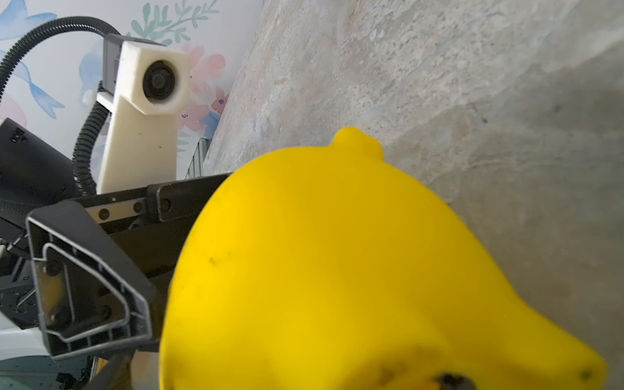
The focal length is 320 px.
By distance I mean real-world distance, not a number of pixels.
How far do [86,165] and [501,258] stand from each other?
0.648ft

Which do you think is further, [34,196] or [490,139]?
[34,196]

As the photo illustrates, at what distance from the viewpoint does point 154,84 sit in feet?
0.51

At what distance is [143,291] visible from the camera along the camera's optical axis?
0.10m

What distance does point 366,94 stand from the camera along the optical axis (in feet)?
0.65

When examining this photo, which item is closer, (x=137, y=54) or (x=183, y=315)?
(x=183, y=315)

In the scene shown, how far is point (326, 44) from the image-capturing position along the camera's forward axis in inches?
9.79

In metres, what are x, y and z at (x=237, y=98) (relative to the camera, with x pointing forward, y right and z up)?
(0.412, -0.099, 0.118)

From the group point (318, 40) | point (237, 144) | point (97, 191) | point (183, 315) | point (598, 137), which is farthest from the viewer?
point (237, 144)

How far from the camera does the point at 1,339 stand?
0.24 m

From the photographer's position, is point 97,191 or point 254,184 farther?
point 97,191

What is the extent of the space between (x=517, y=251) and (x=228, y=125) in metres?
0.37

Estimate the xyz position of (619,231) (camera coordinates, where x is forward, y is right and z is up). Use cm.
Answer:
(10.4, 7.7, -0.9)

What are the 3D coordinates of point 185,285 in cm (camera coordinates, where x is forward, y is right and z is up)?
(8.3, -3.4, -2.3)

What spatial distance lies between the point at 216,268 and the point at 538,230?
0.10 metres

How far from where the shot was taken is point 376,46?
0.20 metres

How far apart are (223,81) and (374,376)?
19.75 inches

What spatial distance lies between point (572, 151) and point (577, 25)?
1.50 inches

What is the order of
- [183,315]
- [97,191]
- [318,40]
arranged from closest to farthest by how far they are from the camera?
[183,315] → [97,191] → [318,40]

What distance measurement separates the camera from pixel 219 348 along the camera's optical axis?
7.6cm

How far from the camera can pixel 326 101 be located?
233mm

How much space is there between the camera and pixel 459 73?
0.15 metres

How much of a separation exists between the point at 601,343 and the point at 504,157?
56mm
